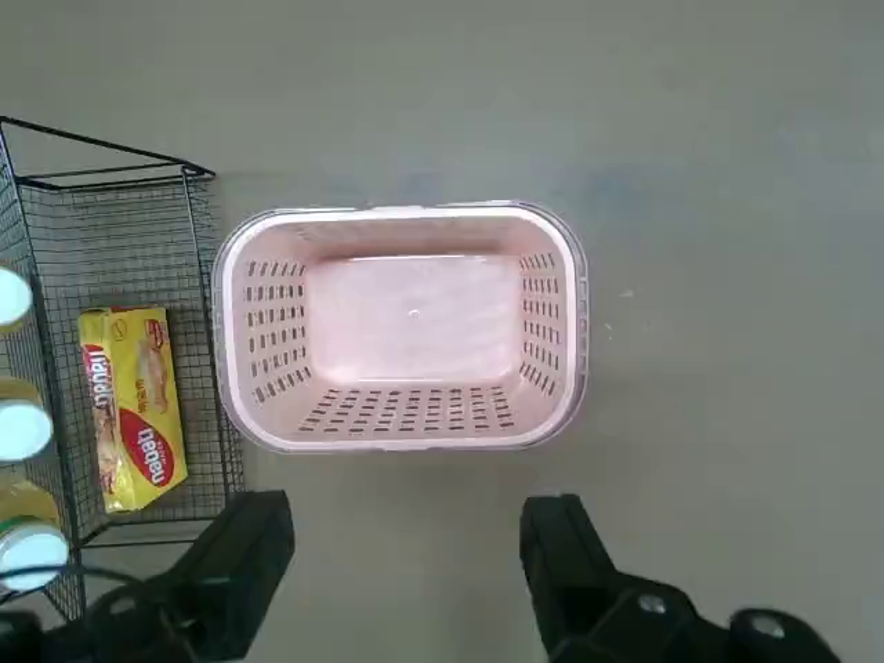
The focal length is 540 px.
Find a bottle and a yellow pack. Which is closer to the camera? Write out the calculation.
Bottle: at (25, 424), depth ≈ 35.8 cm
Yellow pack: at (125, 341), depth ≈ 52.7 cm
Compare the depths: 35.8 < 52.7
Answer: bottle
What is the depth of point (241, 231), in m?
0.422
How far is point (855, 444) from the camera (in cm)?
60.3
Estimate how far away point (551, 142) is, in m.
0.575
